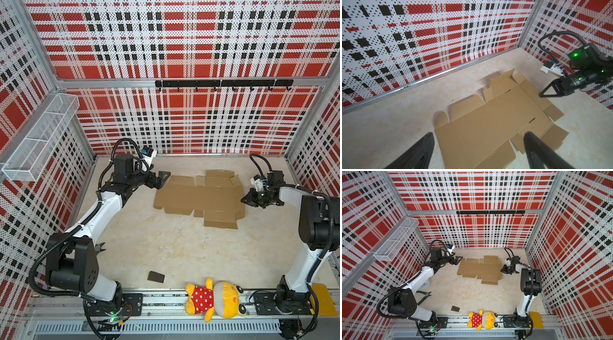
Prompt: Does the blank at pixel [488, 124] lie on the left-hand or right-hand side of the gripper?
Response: right

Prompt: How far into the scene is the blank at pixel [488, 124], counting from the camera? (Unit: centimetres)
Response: 34.7

